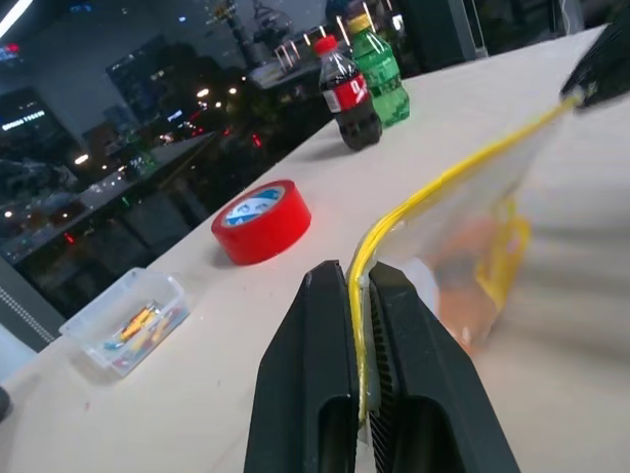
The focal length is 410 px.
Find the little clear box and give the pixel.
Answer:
[128, 321]

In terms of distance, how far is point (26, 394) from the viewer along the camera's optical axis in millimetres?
393

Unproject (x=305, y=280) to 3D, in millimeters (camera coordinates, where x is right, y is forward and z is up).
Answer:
(-2, 83, -9)

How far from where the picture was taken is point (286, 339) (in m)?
0.07

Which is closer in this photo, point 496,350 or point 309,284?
point 309,284

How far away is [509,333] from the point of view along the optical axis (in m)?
0.21

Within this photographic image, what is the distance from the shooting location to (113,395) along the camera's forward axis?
0.33m

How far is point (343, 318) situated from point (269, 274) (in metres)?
0.32

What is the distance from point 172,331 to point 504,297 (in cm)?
28.7

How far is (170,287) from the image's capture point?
383mm

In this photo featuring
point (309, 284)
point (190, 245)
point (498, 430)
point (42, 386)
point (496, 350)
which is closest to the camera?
point (498, 430)

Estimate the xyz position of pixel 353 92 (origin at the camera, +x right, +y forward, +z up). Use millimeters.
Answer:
(49, 507, 178)

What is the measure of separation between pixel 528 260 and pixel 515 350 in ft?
0.21

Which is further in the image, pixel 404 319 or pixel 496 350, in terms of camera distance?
pixel 496 350

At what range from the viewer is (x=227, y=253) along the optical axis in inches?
17.20

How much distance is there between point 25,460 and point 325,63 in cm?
49.4

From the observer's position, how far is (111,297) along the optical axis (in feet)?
1.51

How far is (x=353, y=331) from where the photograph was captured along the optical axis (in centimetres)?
7.3
